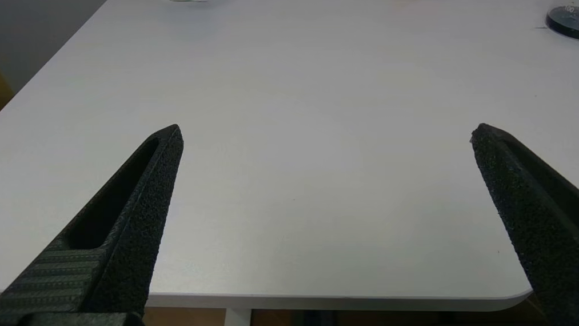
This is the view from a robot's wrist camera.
Of pixel (99, 46) and pixel (76, 265), the one sitting further away is pixel (99, 46).
The range from the camera to pixel (133, 7) is 50.0 centimeters.
As the crow flies, pixel (76, 265) to pixel (133, 7) is 51.7 centimeters.
The distance between the camera and pixel (464, 67) comes out to 37.3 centimeters.
The vector from pixel (442, 174) to pixel (464, 67) has a length of 16.2 centimeters.
Between pixel (290, 175) and pixel (122, 140), the distance is 14.6 centimeters.
Pixel (290, 175) appears at a camera distance of 27.7 centimeters.
